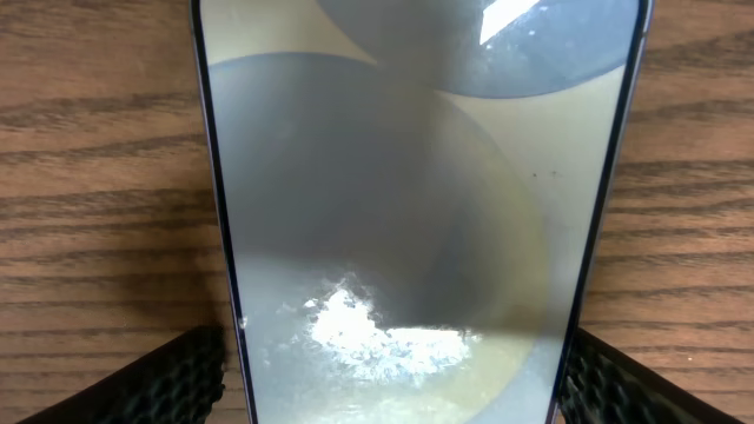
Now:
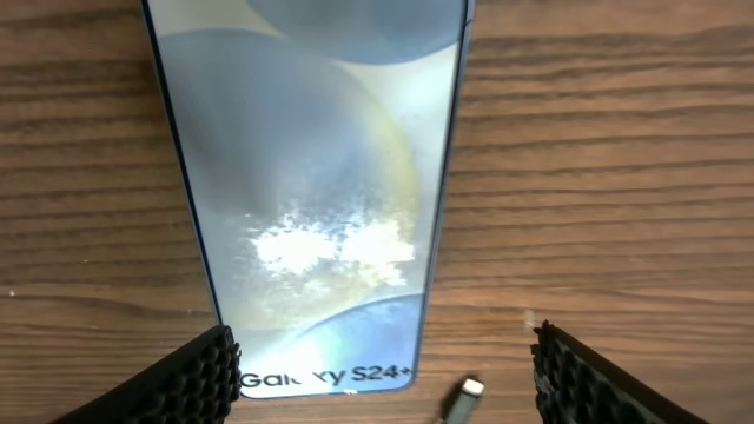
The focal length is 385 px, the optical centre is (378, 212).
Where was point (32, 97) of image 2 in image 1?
[78, 227]
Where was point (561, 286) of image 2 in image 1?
out of view
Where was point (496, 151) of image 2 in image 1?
[630, 297]
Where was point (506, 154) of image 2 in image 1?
[642, 302]
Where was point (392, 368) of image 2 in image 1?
out of view
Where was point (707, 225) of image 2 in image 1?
out of view
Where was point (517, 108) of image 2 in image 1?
[662, 247]
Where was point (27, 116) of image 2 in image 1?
[70, 246]
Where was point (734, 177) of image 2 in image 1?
out of view
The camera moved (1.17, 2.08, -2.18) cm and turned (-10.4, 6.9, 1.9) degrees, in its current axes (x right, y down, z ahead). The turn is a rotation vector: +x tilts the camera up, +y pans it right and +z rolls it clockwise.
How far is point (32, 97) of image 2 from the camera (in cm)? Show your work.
Same point in image 1: (78, 227)
Lens distortion: small
With the camera's turn undone = (78, 227) rotated by (10.4, -6.9, -1.9) degrees = (-8, 166)
Shift in y = 166 - 97 = 69 px
Pixels from centre = 166 - 212 = -46 px
Depth = (focal length * move down - pixels from centre * move ahead) / shift = (385 * 2.08 - (-46) * (-2.18)) / 69 = (800.8 - 100.28) / 69 = 700.52 / 69 = 10.2 cm
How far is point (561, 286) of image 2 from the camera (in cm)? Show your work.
Same point in image 1: out of view, so can't triangulate
Depth: about 15.8 cm
